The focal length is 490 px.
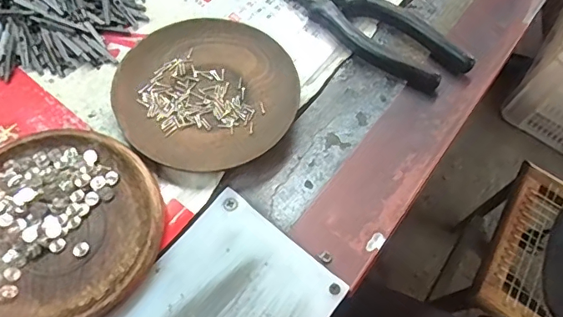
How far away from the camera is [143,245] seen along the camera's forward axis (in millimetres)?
275

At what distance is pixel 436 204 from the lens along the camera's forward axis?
1029 mm

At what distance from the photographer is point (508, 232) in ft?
2.22

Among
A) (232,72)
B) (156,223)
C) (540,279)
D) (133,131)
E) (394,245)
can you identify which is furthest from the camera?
(394,245)

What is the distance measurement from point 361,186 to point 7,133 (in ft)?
0.74

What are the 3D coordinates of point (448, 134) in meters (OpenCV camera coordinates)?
(0.117, -0.017, 0.338)

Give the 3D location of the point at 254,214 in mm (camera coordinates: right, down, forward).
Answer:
(-15, 33, 297)

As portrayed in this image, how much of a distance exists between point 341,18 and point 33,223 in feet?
0.78

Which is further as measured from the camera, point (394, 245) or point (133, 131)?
point (394, 245)

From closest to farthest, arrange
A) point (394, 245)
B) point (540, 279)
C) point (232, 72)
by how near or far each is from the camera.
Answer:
point (232, 72) < point (540, 279) < point (394, 245)

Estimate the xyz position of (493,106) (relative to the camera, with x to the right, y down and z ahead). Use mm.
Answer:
(504, -124, 1143)

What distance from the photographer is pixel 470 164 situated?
1.06 metres

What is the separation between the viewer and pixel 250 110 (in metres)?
0.33

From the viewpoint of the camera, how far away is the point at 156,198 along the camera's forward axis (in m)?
0.29

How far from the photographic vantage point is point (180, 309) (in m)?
0.27

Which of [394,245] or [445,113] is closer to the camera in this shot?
[445,113]

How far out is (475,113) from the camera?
3.665ft

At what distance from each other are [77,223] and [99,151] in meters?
0.04

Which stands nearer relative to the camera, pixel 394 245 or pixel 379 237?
pixel 379 237

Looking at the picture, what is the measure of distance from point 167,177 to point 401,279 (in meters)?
0.79

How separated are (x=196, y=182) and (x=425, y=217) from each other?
80.8 centimetres

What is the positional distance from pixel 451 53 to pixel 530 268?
17.20 inches

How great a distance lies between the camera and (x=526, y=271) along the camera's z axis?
65.7 centimetres
